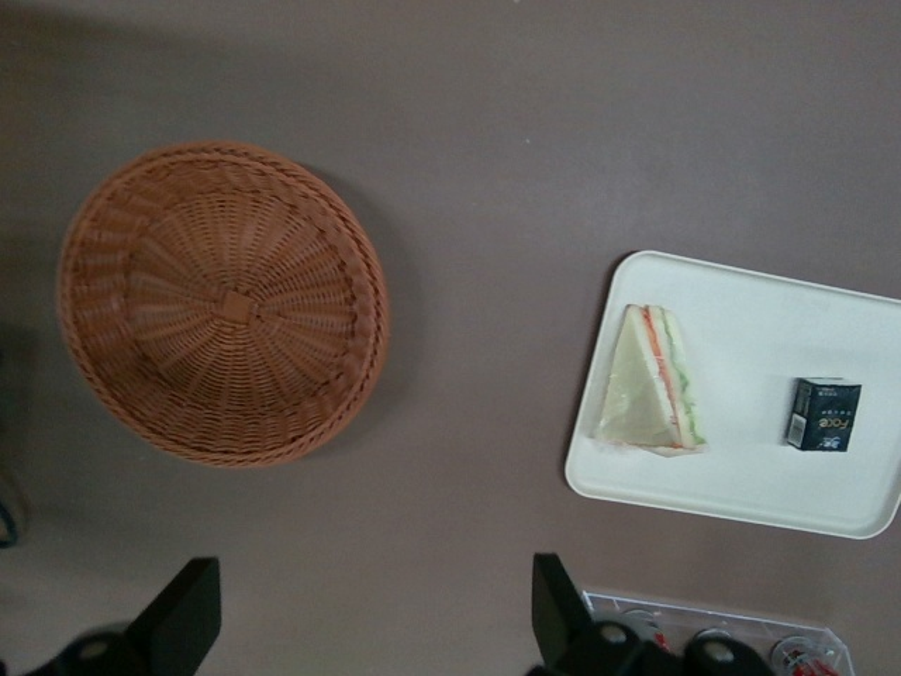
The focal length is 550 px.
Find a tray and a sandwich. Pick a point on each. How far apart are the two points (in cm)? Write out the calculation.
Tray: at (745, 486), depth ≈ 59.6 cm
Sandwich: at (651, 382), depth ≈ 54.4 cm
Offset across the image ≈ 17.1 cm
Depth offset = 59.6 − 54.4 = 5.2 cm
Total distance = √(offset across the image² + depth offset²) = √(17.1² + 5.2²) = 17.9 cm
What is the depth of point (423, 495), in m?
0.59
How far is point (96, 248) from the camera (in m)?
0.48
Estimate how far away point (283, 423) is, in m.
0.53
